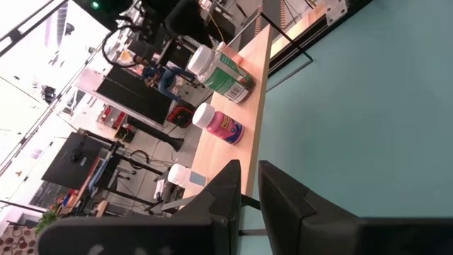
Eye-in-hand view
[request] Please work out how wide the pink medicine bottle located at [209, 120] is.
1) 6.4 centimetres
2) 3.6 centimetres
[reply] 2)
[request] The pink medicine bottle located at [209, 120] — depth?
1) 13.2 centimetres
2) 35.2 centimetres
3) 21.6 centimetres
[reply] 2)
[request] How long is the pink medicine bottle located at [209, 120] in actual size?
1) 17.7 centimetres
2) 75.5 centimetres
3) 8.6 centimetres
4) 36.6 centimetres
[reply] 3)
